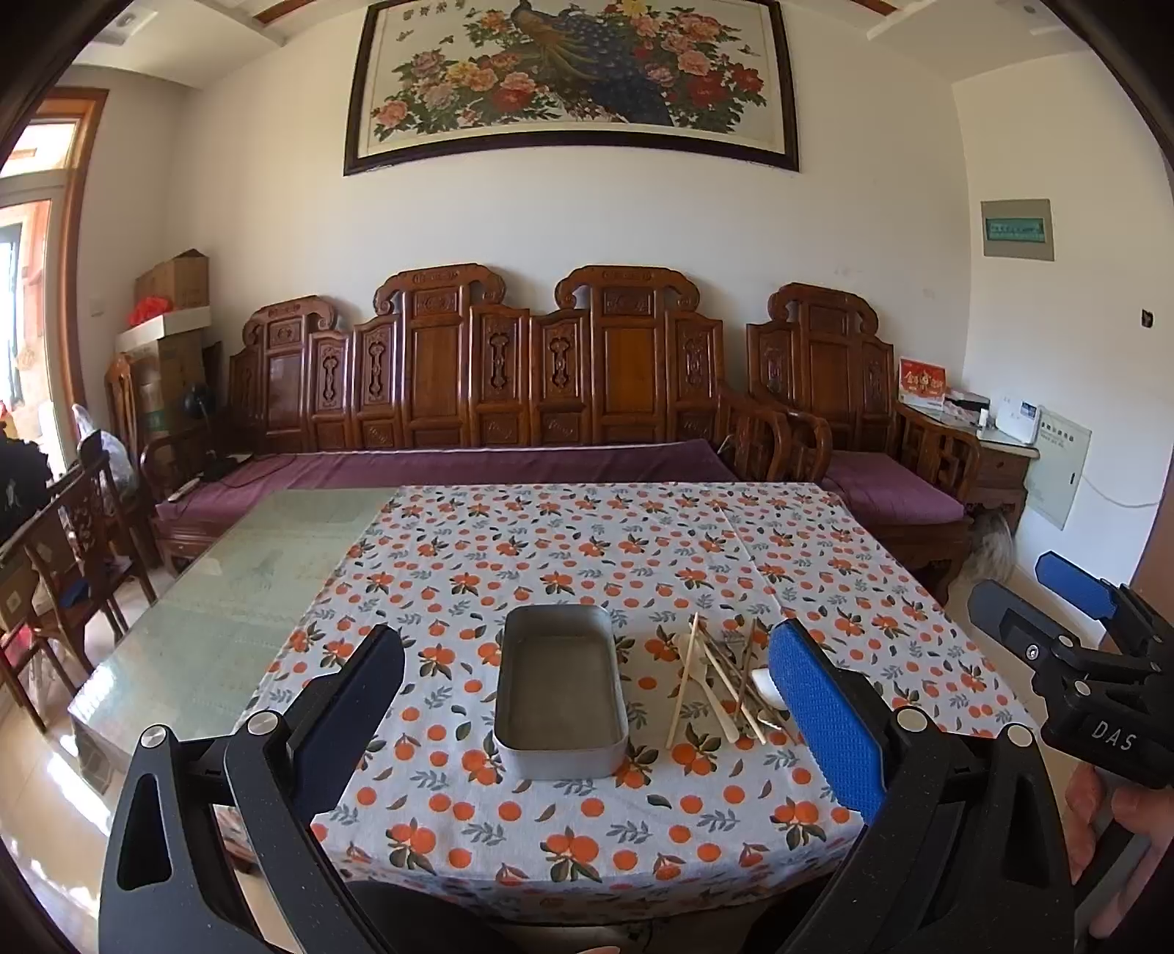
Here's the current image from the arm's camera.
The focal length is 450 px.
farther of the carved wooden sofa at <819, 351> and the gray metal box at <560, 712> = carved wooden sofa
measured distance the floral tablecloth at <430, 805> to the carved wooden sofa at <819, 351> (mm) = 1832
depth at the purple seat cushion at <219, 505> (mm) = 1116
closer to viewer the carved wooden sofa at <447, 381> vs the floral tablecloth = floral tablecloth
